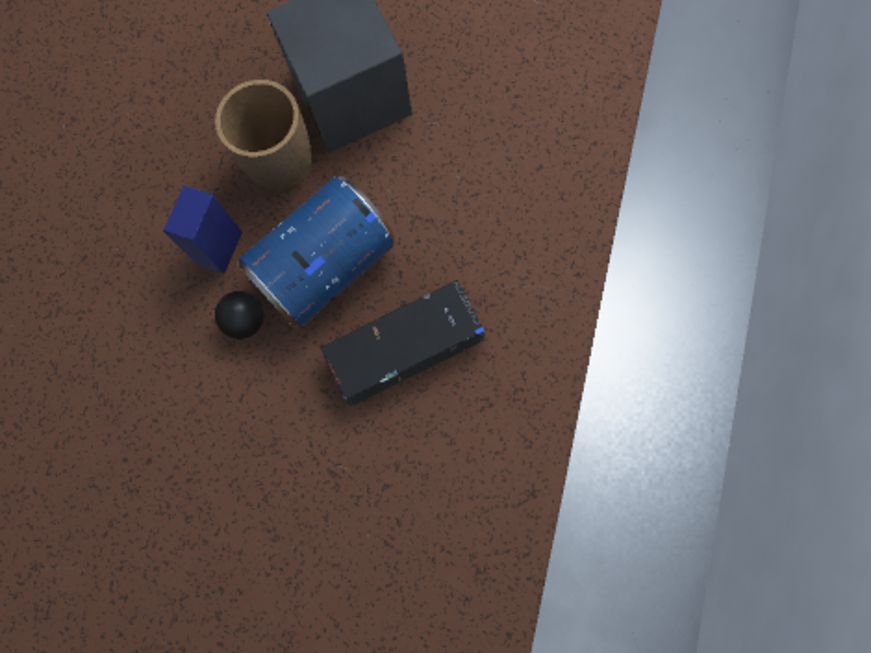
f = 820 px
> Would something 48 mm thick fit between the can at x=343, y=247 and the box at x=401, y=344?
No
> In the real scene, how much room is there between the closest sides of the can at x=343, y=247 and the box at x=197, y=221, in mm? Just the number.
25
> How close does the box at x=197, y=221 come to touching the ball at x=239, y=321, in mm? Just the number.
27
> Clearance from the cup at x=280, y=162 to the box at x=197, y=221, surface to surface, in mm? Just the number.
37
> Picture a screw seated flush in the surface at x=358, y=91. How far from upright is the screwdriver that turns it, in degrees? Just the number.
90
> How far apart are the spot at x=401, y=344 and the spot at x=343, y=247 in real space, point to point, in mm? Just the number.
88
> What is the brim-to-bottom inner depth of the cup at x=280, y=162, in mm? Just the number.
83
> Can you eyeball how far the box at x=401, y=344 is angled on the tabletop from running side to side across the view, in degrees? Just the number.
27
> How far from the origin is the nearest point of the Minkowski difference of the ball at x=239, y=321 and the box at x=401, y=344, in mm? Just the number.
58
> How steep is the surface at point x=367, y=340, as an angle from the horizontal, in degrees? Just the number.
0
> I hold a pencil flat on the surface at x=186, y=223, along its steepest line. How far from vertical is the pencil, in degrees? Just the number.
89
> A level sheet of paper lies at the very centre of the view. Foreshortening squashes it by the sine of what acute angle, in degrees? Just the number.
75
